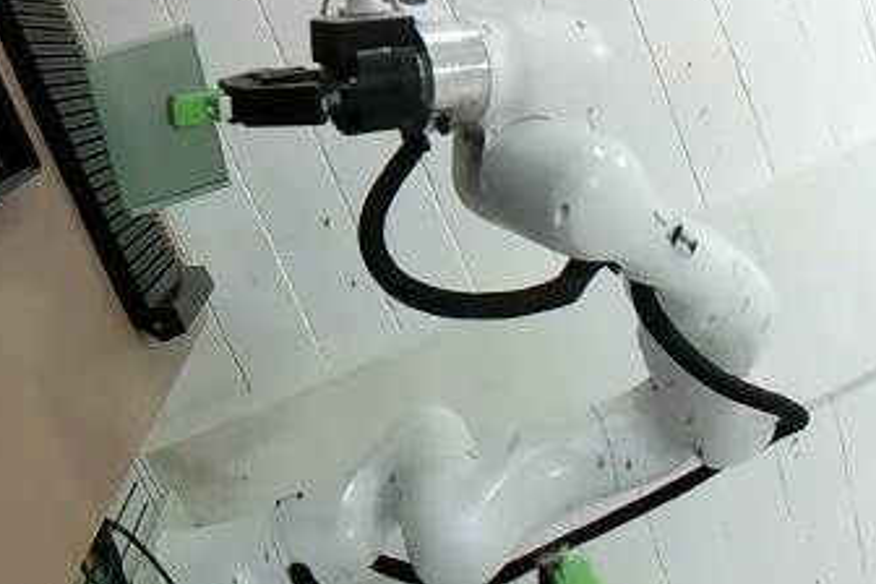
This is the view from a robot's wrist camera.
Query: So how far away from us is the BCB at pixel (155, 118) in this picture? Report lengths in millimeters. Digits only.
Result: 625
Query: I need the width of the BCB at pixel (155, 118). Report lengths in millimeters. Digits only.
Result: 76
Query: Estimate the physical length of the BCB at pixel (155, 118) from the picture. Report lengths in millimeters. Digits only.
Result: 115
